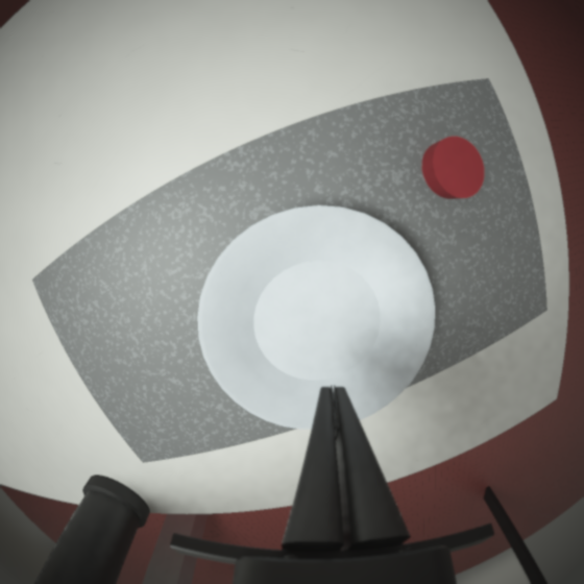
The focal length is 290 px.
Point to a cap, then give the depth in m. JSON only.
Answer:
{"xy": [453, 168], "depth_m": 0.150}

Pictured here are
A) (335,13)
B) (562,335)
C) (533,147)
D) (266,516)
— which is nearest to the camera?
(335,13)

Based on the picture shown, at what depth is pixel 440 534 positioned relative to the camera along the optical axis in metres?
1.596

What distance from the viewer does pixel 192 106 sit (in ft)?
0.518

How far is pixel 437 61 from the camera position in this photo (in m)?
0.146

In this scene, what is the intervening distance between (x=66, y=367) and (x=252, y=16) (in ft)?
1.091

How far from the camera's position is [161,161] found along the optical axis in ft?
0.547

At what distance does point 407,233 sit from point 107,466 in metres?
0.376

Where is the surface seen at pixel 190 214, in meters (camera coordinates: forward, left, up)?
(0.174, 0.066, 0.050)

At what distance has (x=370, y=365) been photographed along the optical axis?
19.3cm

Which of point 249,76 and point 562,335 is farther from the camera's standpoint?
point 562,335

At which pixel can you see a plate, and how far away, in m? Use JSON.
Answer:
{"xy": [315, 314], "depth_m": 0.187}

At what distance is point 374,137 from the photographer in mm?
162

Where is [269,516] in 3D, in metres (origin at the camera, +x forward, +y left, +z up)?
(1.430, 0.141, -1.410)

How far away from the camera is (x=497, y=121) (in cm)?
15.5

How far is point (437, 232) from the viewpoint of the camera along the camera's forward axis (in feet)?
0.582

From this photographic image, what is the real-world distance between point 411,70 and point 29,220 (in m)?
0.327

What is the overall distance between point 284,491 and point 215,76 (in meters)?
0.357

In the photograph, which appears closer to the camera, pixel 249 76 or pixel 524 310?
pixel 249 76
